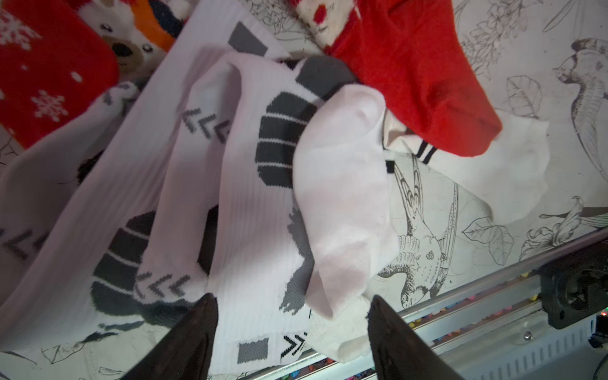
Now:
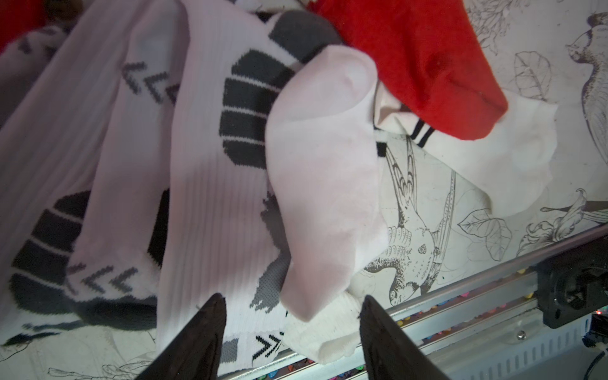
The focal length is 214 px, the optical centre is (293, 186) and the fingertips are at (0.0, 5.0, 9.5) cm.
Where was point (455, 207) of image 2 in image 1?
[459, 216]
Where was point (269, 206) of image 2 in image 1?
[294, 220]
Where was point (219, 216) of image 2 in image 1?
[254, 229]
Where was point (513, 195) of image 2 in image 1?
[512, 204]
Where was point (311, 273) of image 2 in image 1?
[332, 279]
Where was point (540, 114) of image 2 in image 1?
[533, 131]
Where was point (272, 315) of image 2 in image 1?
[297, 317]
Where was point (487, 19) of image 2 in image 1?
[480, 50]
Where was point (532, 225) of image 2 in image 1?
[532, 231]
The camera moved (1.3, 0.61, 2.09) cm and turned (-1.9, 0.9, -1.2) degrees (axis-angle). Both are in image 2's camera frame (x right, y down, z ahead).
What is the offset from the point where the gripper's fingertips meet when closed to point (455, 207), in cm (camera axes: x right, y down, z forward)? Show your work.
In image 1: (459, 216)
Lens distortion: small
Corrected for the turn = (459, 216) rotated by (1.9, -0.9, 1.2) degrees = (452, 212)
Shift in y = 212 - 207 = 5 px, too small to triangulate
Estimated depth ~ 18.6 cm
Right of the camera ~ 14.2 cm
Down from the camera ~ 1.7 cm
From the fingertips = (right, down, depth) - fingertips = (14.2, 1.7, 18.6) - (0.0, 5.0, 9.5) = (14.2, -3.3, 9.1) cm
Between the fingers? no
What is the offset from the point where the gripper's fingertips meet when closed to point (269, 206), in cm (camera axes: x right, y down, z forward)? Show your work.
In image 1: (294, 220)
Lens distortion: small
Corrected for the turn = (294, 220) rotated by (1.9, -0.9, 1.2) degrees = (290, 213)
Shift in x = 290 - 269 = 21 px
Pixels from centre = 290 - 293 = -3 px
Depth = (focal length * move right - pixels from centre * move ahead) / shift = (214 * 1.3 - (-3) * 2.09) / 21 = (278.2 - (-6.27)) / 21 = 284.47 / 21 = 13.5 cm
Right of the camera = (x - centre x) * depth / focal length = (269 - 293) * 13.5 / 214 = -1.5 cm
Down from the camera = (y - centre y) * depth / focal length = (206 - 186) * 13.5 / 214 = 1.3 cm
From the fingertips = (right, down, depth) - fingertips = (-1.5, 1.3, 13.5) - (0.0, 5.0, 9.5) = (-1.5, -3.7, 4.0) cm
Between the fingers? no
